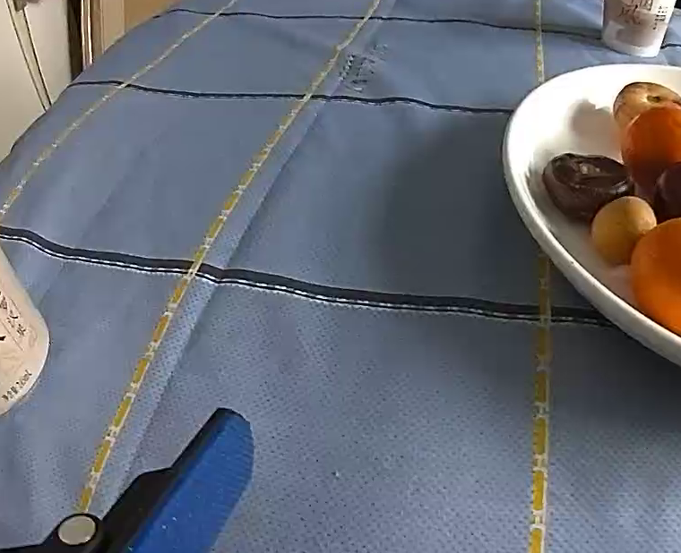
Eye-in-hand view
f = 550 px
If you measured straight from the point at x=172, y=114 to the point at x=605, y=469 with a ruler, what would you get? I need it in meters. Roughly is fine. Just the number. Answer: 0.34
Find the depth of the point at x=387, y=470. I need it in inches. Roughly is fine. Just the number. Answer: 7
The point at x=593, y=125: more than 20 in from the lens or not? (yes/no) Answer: no
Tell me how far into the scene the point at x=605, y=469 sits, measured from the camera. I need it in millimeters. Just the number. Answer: 163
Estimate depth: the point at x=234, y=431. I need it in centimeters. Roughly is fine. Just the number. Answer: 11
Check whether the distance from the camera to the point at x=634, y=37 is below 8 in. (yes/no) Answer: no
